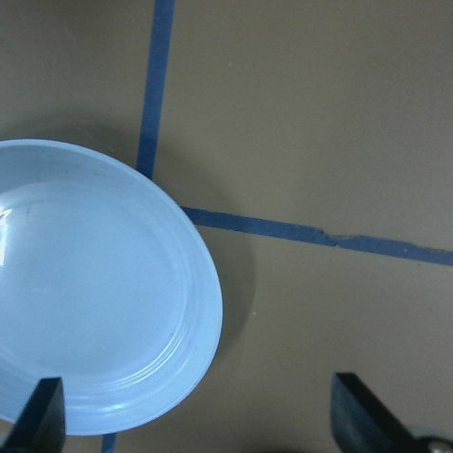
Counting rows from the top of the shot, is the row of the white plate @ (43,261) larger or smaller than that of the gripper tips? The row number is smaller for the white plate @ (43,261).
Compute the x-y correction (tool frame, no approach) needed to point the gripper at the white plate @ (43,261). Move 8.5 centimetres to the left and 2.3 centimetres up.
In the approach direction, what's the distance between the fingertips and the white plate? It's 11.3 centimetres.
